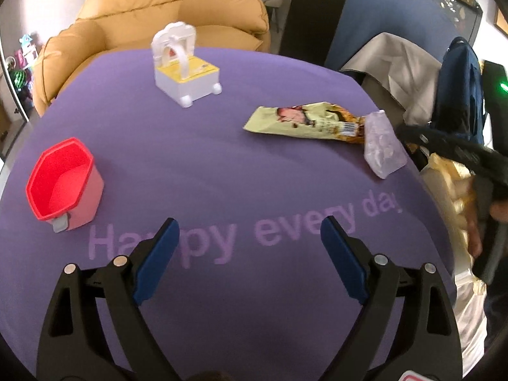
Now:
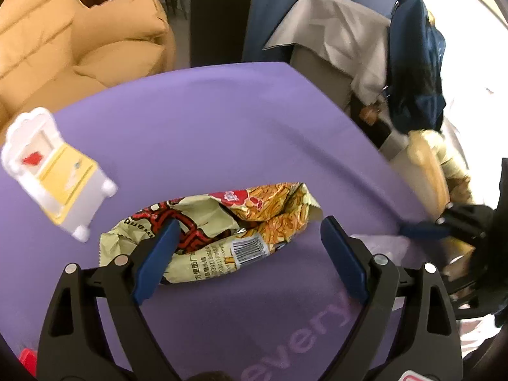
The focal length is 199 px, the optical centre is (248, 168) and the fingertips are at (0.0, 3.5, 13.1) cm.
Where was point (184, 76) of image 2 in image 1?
[279, 59]
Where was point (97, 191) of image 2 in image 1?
[210, 85]
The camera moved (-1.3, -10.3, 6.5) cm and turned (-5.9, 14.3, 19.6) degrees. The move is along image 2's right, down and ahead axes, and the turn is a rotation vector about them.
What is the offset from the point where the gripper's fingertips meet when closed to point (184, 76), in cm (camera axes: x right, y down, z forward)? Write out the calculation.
Match in image 1: (279, 59)
Lens distortion: too large to triangulate
Depth ≈ 22.2 cm
Right of the camera ≈ -8.1 cm
Down from the camera ≈ -11.7 cm
Offset = (right, down, depth) − fingertips = (-8.1, -11.7, 22.2) − (0.0, 3.5, 13.1) = (-8.1, -15.2, 9.1) cm
Between the fingers? no
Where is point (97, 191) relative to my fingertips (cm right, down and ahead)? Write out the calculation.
Match in image 1: (210, 85)
Lens distortion: too large to triangulate
Depth ≈ 11.4 cm
Right of the camera ≈ -11.2 cm
Down from the camera ≈ 1.6 cm
Offset = (right, down, depth) − fingertips = (-11.2, 1.6, 11.4) − (0.0, 3.5, 13.1) = (-11.2, -1.9, -1.7) cm
Between the fingers? no
